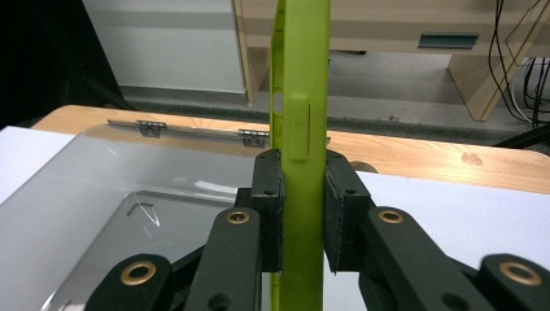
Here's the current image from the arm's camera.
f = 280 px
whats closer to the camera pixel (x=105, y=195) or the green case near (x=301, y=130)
green case near (x=301, y=130)
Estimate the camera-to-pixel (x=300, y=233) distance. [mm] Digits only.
92
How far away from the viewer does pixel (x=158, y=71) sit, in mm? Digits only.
1508
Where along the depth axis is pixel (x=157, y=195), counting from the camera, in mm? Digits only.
332
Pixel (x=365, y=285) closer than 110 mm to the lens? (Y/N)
Y
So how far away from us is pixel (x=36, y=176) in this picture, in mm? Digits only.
227
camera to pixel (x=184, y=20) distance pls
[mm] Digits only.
1279
